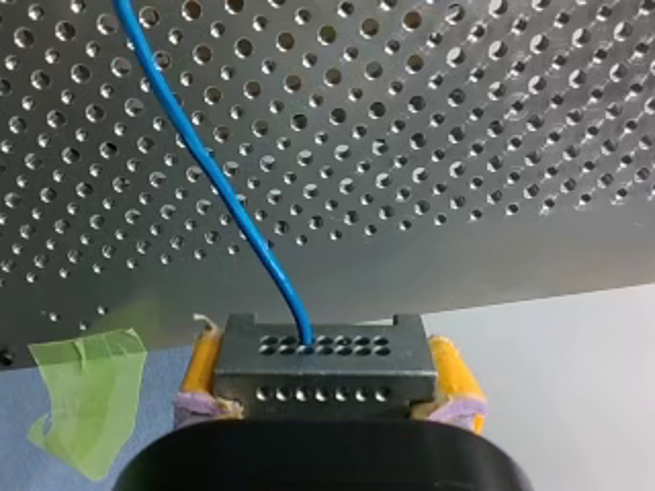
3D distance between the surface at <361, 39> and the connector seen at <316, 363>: 22.1 cm
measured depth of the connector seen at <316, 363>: 11.1 cm
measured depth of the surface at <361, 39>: 29.6 cm
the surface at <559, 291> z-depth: 38.1 cm
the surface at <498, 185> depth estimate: 34.1 cm
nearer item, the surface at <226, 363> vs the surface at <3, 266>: the surface at <226, 363>
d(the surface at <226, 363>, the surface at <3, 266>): 30.0 cm
